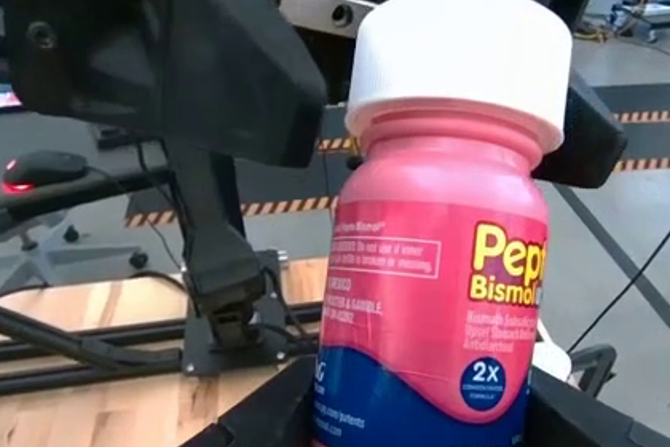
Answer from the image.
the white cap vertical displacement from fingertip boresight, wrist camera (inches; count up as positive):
+2.4
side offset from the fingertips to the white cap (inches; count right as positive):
+0.3
